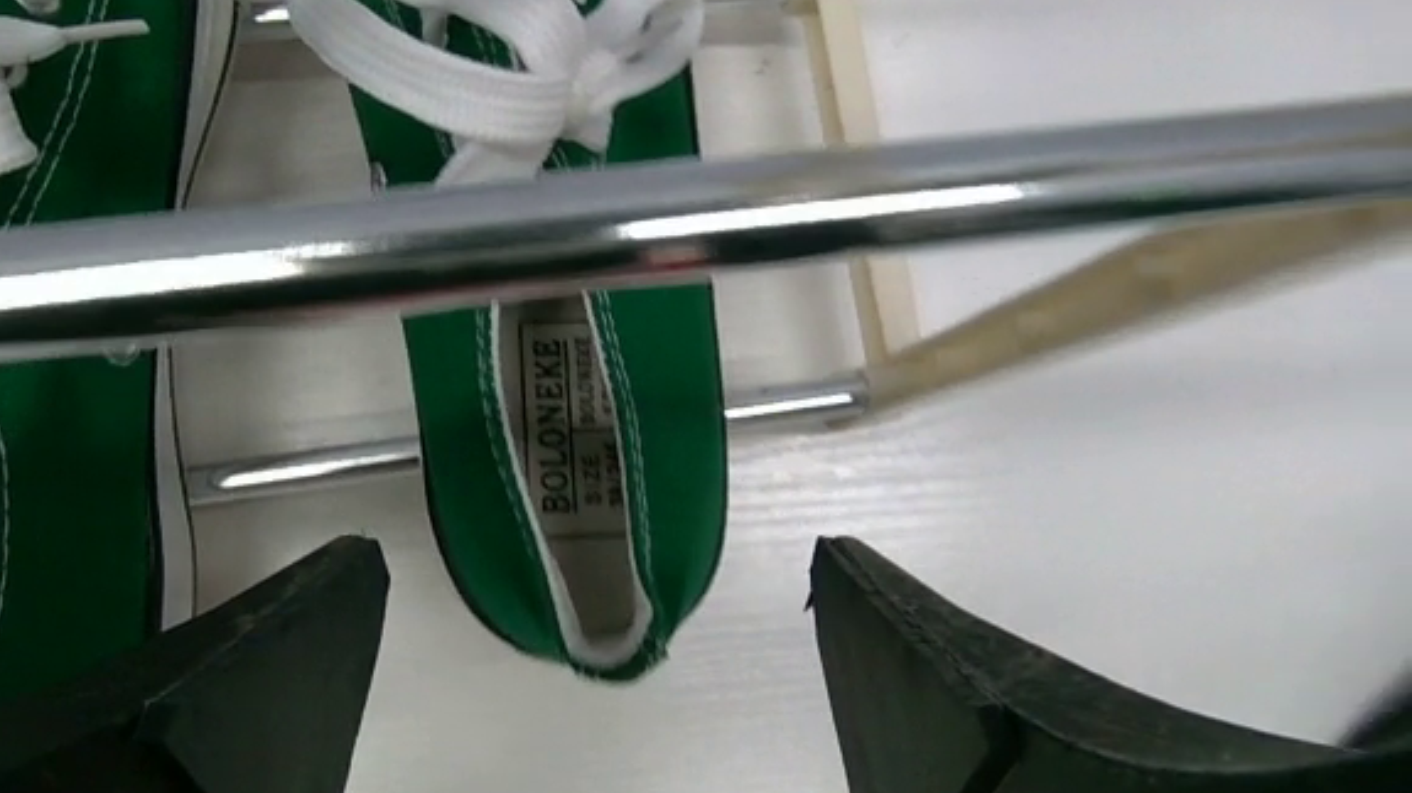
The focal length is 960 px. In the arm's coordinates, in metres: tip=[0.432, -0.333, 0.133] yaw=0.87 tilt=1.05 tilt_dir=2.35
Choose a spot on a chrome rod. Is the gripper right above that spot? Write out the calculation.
Chrome rod: at (94, 288)
Spot straight below the gripper: (546, 573)
Gap right in the image ~ -0.053 m
Gap up in the image ~ 0.021 m
Image right, in the arm's axes = (cos(yaw), sin(yaw)) = (cos(0.87), sin(0.87)) = (0.645, 0.764)
Image up, in the arm's axes = (-sin(yaw), cos(yaw)) = (-0.764, 0.645)
Move = gap right * image right + gap up * image up = -0.053 * (0.645, 0.764) + 0.021 * (-0.764, 0.645) = (-0.050, -0.027) m
New position = tip + move = (0.432, -0.333) + (-0.050, -0.027) = (0.382, -0.360) m
Distance to move = sqrt((-0.050)**2 + (-0.027)**2) = 0.057 m
Lined up (within 0.02 m)? 0.057 >= 0.02, so no
